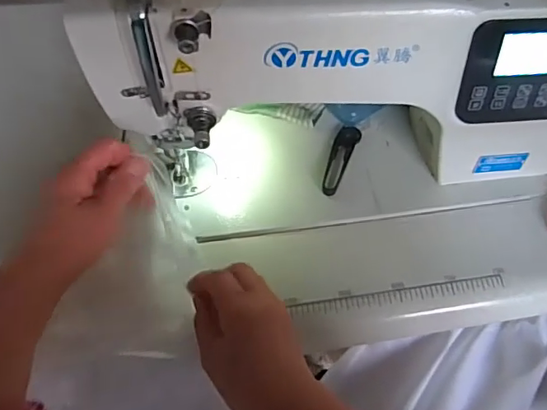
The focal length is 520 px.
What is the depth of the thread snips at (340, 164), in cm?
57.7
